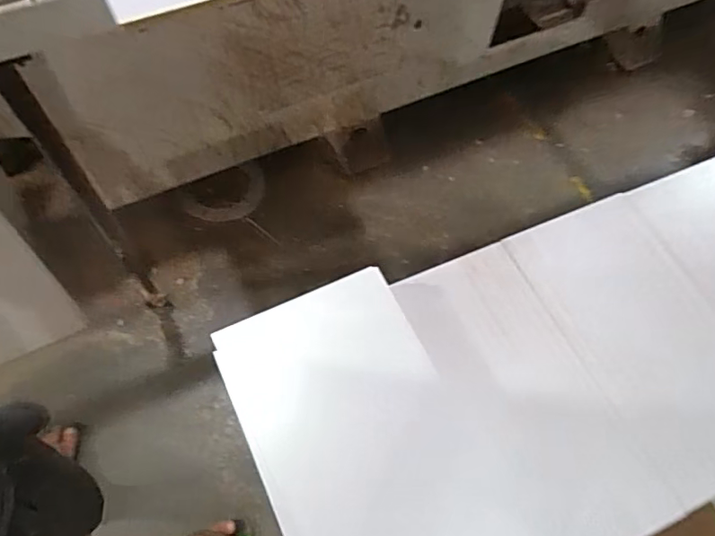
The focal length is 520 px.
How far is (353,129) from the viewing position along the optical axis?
5.510ft

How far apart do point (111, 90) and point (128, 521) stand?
3.128 ft

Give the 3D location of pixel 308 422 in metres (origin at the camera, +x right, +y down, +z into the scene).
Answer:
(-0.082, 0.259, 0.837)

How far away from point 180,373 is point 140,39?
78.8 centimetres

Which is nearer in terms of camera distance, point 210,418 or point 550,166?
point 210,418

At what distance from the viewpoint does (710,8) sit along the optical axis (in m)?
1.988

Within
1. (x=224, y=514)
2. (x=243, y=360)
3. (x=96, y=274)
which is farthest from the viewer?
(x=96, y=274)

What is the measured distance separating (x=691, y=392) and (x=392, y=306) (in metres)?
0.542

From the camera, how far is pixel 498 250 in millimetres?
1042

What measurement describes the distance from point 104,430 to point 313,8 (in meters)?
1.136

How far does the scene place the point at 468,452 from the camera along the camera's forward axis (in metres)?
0.816

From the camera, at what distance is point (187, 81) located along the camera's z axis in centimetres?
126.3

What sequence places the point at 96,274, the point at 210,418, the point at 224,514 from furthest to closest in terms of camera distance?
the point at 96,274, the point at 210,418, the point at 224,514

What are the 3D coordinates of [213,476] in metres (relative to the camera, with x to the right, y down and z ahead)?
(-0.362, 0.526, 1.248)

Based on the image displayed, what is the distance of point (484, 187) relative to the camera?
172.1 centimetres

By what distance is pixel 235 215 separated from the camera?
164.3 centimetres

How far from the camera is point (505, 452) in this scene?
2.696 ft

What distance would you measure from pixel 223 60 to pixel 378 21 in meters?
0.411

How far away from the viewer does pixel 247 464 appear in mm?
1276

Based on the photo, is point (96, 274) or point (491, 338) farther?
point (96, 274)

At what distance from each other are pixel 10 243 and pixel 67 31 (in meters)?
0.640

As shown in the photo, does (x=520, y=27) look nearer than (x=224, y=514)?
No

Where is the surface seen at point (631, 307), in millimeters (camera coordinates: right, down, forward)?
(511, 80, 986)
